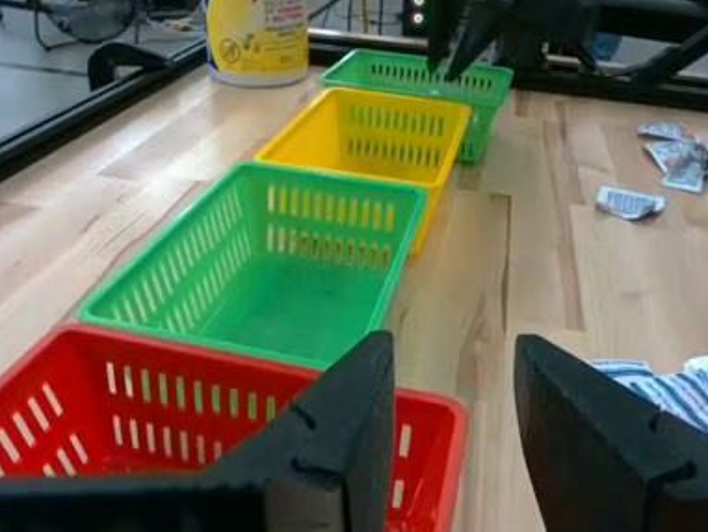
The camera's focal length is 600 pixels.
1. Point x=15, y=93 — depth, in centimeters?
248.2 cm.
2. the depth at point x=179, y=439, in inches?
9.6 in.
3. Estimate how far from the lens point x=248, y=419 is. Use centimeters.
22.7 cm.
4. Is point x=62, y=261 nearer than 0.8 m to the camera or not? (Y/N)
Y.
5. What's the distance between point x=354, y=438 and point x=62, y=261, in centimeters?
35.4 cm.
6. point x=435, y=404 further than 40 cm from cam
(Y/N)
N.
